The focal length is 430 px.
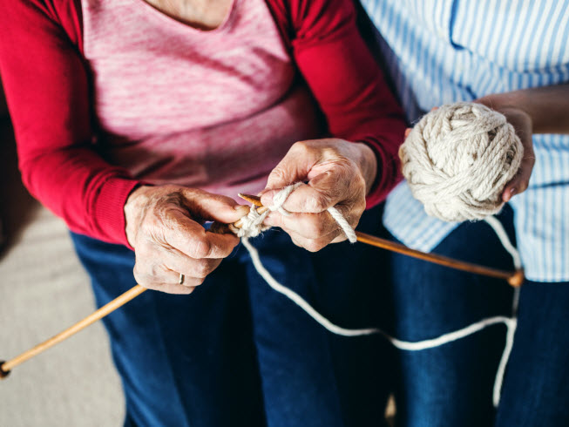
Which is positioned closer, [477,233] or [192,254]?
[192,254]

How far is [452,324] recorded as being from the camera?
27.8 inches

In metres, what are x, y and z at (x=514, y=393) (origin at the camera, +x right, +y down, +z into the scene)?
(0.37, 0.29, 0.68)

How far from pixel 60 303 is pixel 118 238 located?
0.48 metres

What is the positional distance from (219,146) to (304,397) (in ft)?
1.42

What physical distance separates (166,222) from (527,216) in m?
0.59

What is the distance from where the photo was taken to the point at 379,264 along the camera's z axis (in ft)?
2.61

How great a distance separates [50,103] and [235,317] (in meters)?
0.44

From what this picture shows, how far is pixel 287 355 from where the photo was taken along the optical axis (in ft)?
2.29

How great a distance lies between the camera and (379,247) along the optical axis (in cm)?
79

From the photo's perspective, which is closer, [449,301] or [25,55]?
[25,55]

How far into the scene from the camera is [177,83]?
0.68m

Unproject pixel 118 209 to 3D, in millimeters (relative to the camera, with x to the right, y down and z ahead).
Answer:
(-219, -5, 579)

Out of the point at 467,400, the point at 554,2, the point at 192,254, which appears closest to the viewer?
the point at 192,254

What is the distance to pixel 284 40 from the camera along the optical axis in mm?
699

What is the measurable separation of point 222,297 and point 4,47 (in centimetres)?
48

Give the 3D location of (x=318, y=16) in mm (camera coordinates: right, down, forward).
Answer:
(54, -310, 673)

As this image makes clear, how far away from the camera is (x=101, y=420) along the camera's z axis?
877 mm

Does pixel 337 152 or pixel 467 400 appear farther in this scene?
pixel 467 400

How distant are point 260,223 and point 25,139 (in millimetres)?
404

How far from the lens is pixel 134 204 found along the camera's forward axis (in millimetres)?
567

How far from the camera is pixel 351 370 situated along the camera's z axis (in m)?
0.72

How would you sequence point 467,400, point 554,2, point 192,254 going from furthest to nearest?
1. point 467,400
2. point 554,2
3. point 192,254
